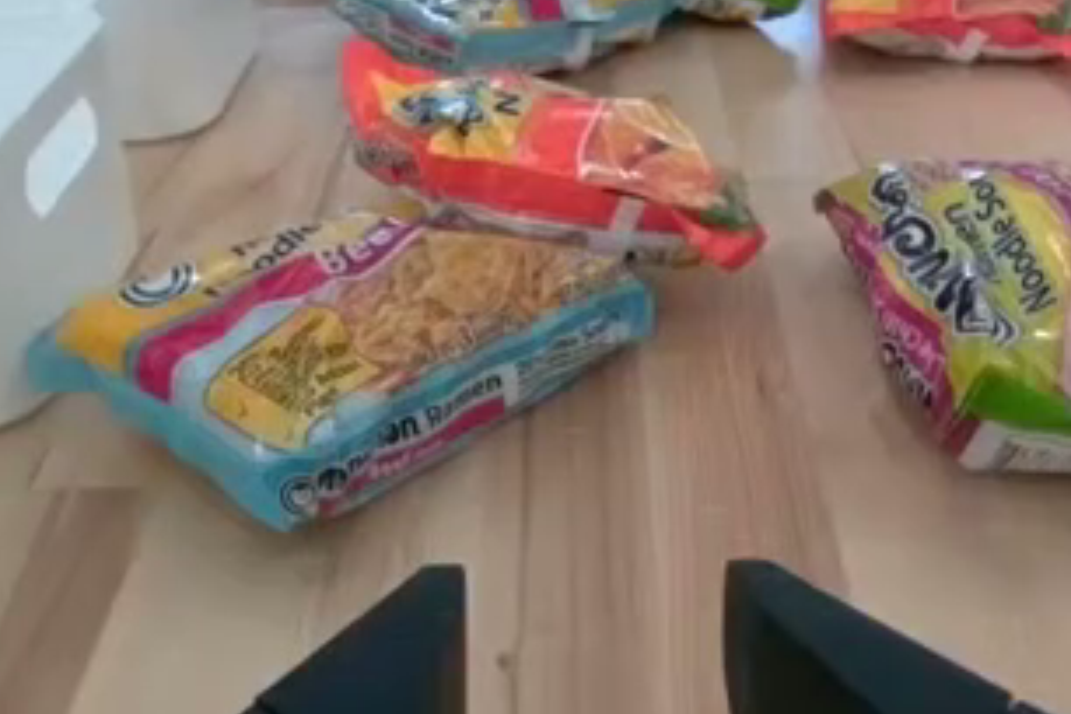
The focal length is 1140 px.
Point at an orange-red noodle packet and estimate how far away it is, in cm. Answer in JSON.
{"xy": [533, 159], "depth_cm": 33.1}
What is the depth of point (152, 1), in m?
0.461
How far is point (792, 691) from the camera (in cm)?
8.6
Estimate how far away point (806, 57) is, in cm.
50.6
